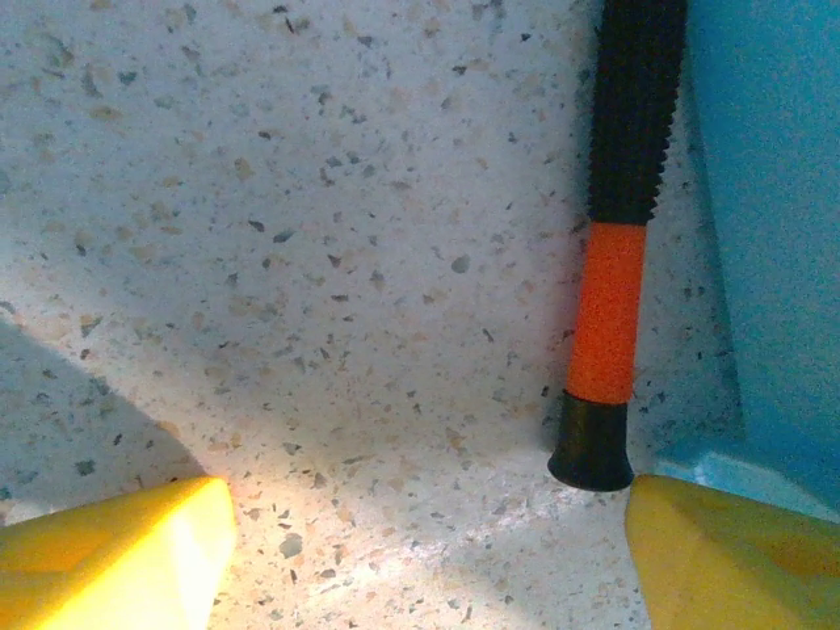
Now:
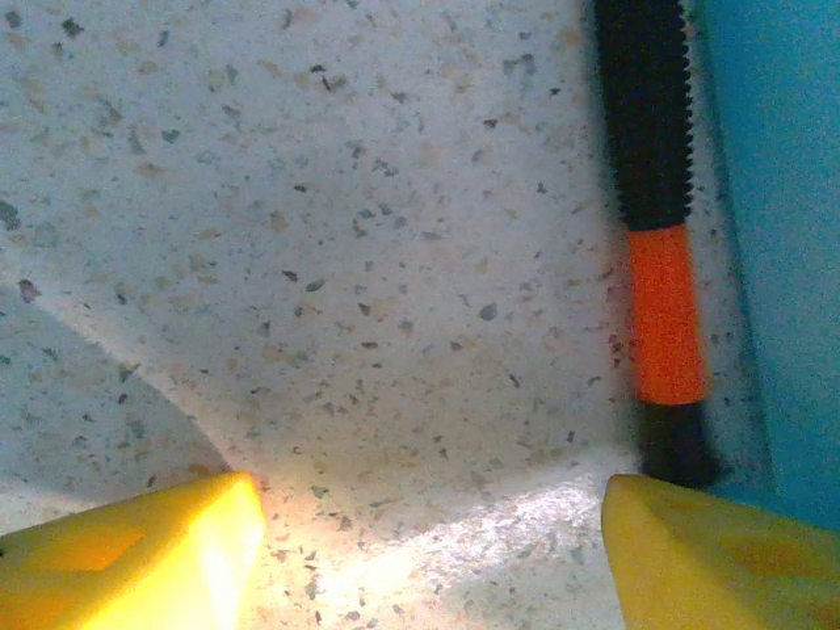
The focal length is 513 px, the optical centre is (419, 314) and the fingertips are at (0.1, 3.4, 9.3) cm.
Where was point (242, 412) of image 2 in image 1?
[210, 368]
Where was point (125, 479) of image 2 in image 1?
[90, 437]
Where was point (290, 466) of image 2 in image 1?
[261, 422]
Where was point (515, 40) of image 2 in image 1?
out of view
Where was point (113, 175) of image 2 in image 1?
[67, 118]
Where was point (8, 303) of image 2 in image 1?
out of view
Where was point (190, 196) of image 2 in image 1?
[150, 141]
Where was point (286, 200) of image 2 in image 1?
[251, 148]
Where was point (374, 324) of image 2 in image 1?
[344, 277]
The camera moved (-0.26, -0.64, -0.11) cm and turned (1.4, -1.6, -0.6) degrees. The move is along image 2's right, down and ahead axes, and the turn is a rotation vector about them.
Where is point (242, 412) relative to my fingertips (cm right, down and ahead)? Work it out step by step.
In image 1: (210, 368)
Lens distortion: small
Corrected for the turn = (210, 368) rotated by (-1.4, 1.6, 0.6) degrees = (225, 378)
Disparity in y = 378 - 412 = -34 px
Pixels from centre = 378 - 314 = 64 px
Depth = (focal length * move down - pixels from centre * move ahead) / disparity = (513 * (-0.64) - 64 * (-0.11)) / (-34) = (-328.32 - (-7.04)) / (-34) = -321.28 / (-34) = 9.4 cm
Right of the camera = (x - centre x) * depth / focal length = (242 - 419) * 9.4 / 513 = -3.2 cm
Down from the camera = (y - centre y) * depth / focal length = (412 - 314) * 9.4 / 513 = 1.8 cm
From the fingertips = (right, down, depth) - fingertips = (-3.2, 1.8, 9.4) - (0.1, 3.4, 9.3) = (-3.3, -1.6, 0.1) cm
Between the fingers? maybe
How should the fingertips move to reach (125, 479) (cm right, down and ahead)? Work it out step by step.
In image 1: (90, 437)
Lens distortion: small
Corrected for the turn = (90, 437) rotated by (-1.4, 1.6, 0.6) degrees = (107, 445)
Disparity in y = 445 - 479 = -34 px
Pixels from centre = 445 - 314 = 131 px
Depth = (focal length * move down - pixels from centre * move ahead) / disparity = (513 * (-0.64) - 131 * (-0.11)) / (-34) = (-328.32 - (-14.41)) / (-34) = -313.91 / (-34) = 9.2 cm
Right of the camera = (x - centre x) * depth / focal length = (125 - 419) * 9.2 / 513 = -5.3 cm
Down from the camera = (y - centre y) * depth / focal length = (479 - 314) * 9.2 / 513 = 3.0 cm
From the fingertips = (right, down, depth) - fingertips = (-5.3, 3.0, 9.2) - (0.1, 3.4, 9.3) = (-5.4, -0.4, -0.1) cm
Between the fingers? no
